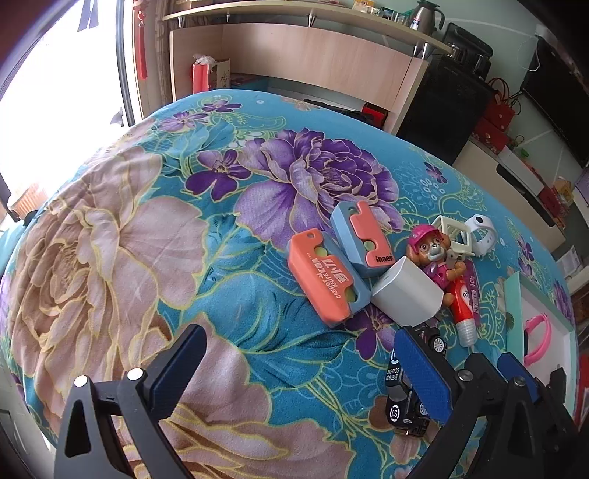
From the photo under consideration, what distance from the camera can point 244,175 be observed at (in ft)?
0.703

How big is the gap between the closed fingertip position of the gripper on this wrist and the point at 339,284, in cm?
3.8

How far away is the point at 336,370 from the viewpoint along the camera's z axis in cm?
13.4

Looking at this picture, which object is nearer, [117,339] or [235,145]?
[117,339]

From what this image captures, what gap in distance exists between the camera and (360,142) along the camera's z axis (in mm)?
295

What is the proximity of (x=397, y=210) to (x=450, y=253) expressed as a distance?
0.250ft

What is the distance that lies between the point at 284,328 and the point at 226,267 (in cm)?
6.1

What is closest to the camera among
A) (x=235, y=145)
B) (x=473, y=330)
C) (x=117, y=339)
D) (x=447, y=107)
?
(x=117, y=339)

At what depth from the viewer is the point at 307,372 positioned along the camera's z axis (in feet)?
0.431

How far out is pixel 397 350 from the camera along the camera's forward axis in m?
0.102

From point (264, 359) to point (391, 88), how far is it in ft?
4.665

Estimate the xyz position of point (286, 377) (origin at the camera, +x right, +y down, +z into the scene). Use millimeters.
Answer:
(-8, 73, 128)

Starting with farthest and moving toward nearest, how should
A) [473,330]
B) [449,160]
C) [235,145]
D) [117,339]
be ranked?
[449,160]
[235,145]
[473,330]
[117,339]

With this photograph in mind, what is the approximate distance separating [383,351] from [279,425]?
8.8 centimetres

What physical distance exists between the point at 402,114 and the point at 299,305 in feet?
3.086

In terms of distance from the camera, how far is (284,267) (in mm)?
171

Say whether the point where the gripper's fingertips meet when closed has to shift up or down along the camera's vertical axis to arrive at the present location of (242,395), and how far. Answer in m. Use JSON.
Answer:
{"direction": "down", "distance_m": 0.048}

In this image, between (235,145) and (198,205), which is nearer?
(198,205)

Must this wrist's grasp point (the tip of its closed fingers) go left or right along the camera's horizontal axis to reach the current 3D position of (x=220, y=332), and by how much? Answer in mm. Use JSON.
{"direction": "left", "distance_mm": 51}

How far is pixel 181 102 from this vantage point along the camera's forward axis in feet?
0.991

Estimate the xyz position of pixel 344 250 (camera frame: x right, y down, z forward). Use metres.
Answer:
(0.036, -0.007, 0.177)

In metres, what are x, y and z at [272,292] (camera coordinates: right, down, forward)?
(-0.018, 0.023, 0.156)

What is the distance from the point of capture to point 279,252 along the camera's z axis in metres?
0.176

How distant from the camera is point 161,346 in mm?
121

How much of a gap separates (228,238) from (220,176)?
7.8 centimetres

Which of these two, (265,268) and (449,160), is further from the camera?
(449,160)

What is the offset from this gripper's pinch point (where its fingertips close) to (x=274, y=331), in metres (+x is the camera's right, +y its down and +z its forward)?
(-0.016, 0.012, 0.011)
